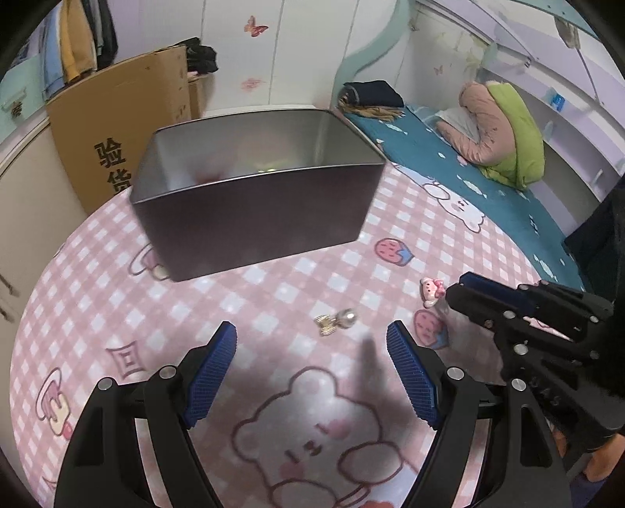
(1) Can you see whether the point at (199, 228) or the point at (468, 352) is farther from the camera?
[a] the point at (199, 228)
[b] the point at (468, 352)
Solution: [b] the point at (468, 352)
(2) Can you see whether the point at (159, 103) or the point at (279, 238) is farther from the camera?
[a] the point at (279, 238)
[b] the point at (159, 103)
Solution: [b] the point at (159, 103)
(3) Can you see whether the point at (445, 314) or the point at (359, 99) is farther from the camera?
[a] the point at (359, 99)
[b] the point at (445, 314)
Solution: [a] the point at (359, 99)
